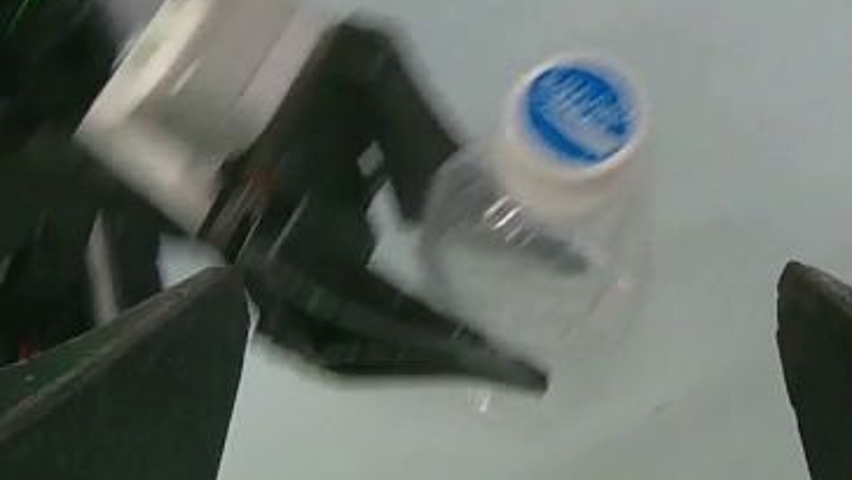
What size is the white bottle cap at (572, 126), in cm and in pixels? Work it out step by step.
Real size ≈ 3.7 cm
Opposite edges: (532, 209), (607, 58)
Size in pixels = √((607 − 532)² + (209 − 58)²) = 169 px
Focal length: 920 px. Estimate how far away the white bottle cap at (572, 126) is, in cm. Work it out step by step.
Depth = focal length × real size ÷ size in pixels = 920 × 3.7 ÷ 169 = 20.1 cm
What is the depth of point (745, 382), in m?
0.499
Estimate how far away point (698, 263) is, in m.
0.552
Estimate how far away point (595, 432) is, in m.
0.489
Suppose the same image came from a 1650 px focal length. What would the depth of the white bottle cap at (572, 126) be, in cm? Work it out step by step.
Depth = focal length × real size ÷ size in pixels = 1650 × 3.7 ÷ 169 = 36.1 cm
